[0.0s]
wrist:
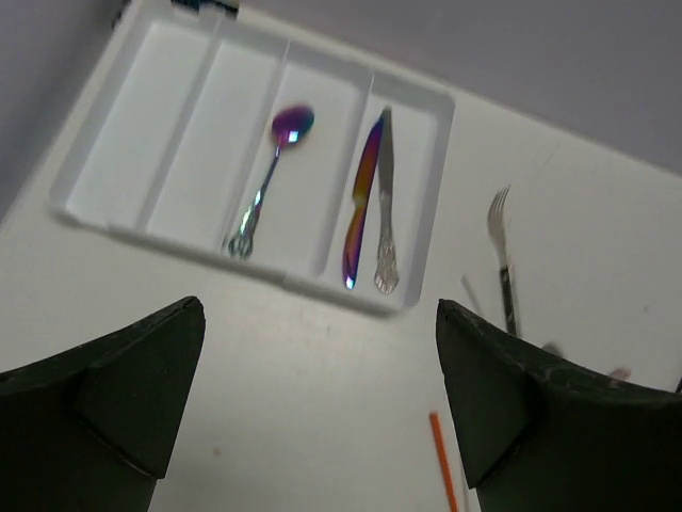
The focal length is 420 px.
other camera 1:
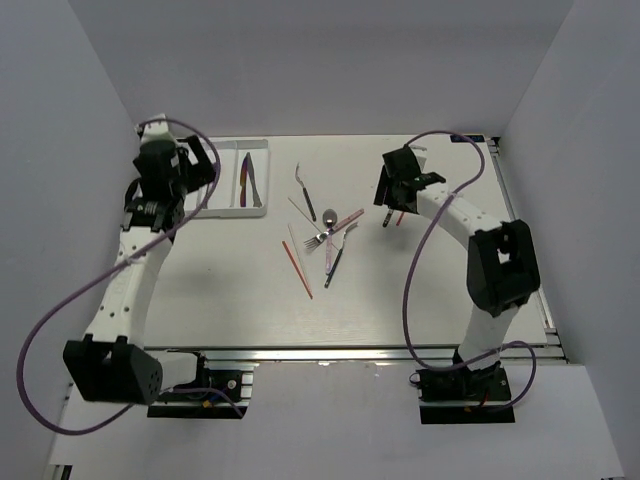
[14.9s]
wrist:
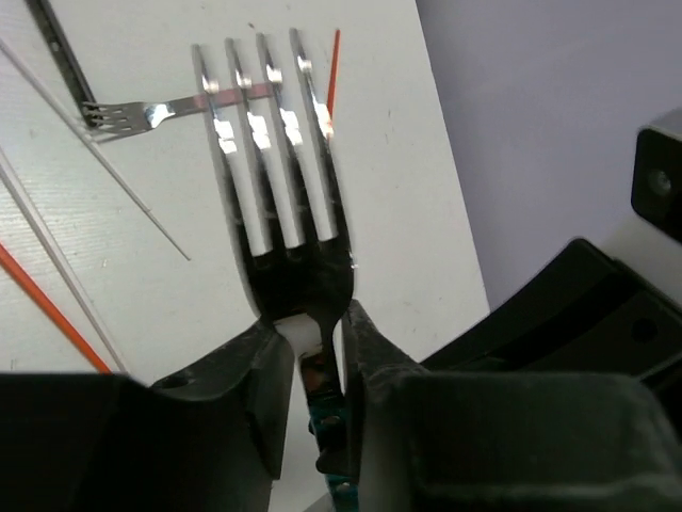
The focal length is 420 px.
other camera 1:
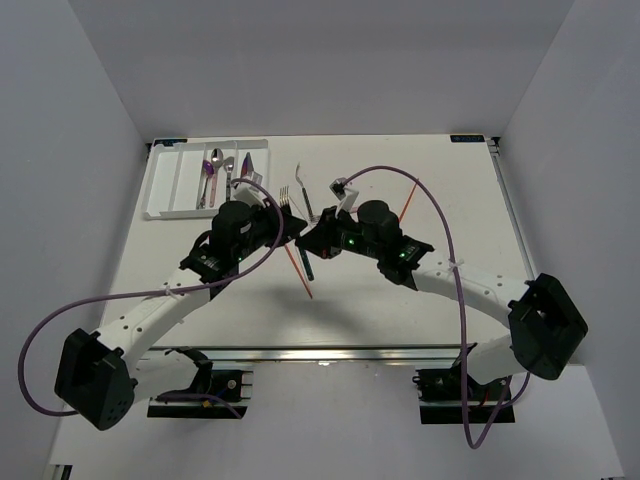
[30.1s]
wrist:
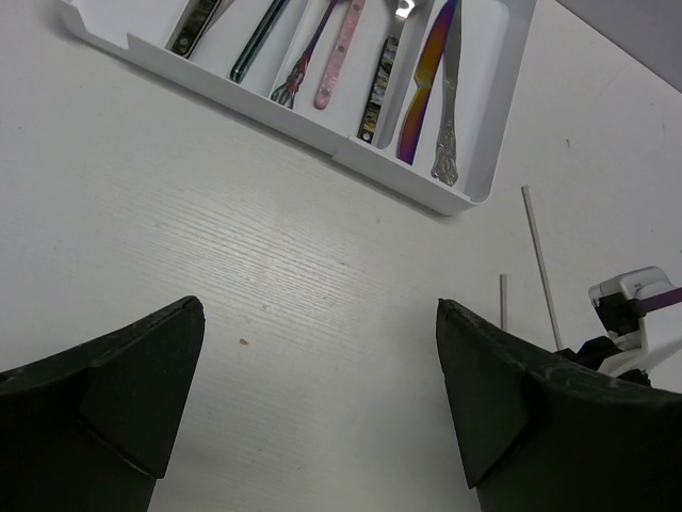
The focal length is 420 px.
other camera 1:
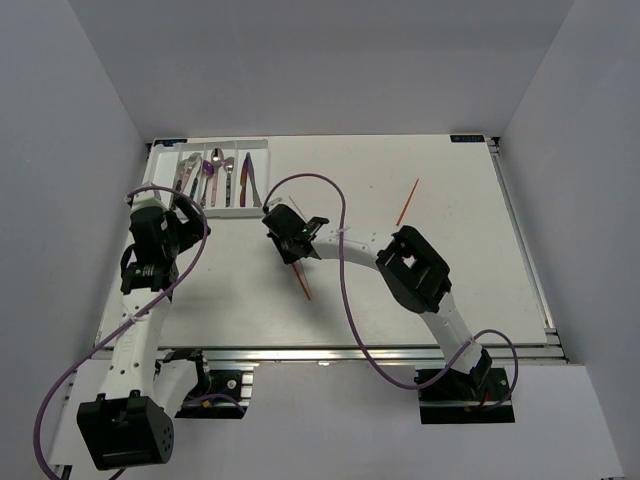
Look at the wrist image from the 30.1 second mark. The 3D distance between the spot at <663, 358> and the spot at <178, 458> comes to 311 millimeters.
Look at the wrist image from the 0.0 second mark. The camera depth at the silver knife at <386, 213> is 473 millimeters.
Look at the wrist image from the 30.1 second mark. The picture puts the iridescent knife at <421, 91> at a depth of 398 millimeters.
